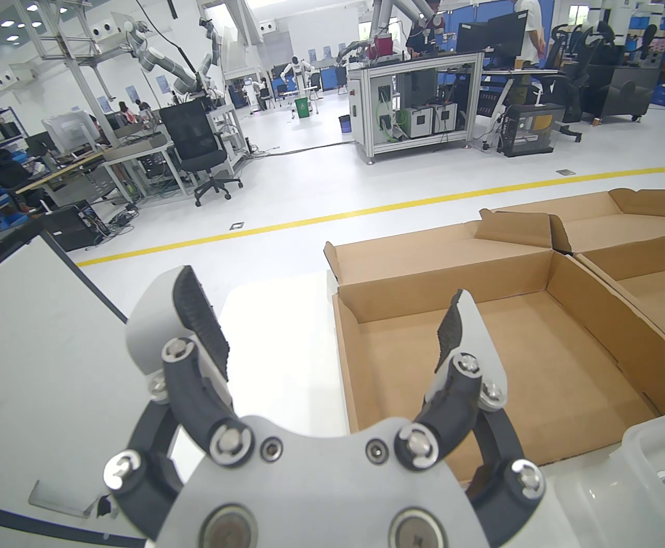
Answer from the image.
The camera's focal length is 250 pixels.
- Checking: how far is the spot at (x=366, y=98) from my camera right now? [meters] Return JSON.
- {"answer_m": 2.460}
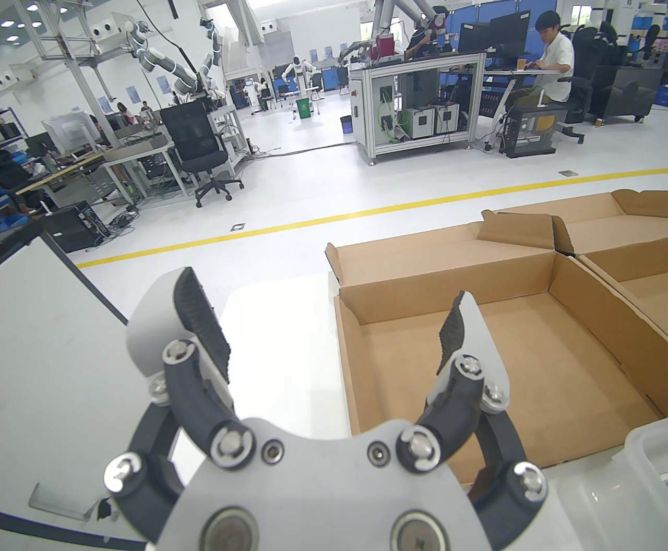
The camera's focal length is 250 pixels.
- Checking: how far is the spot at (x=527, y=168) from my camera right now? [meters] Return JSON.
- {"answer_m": 2.191}
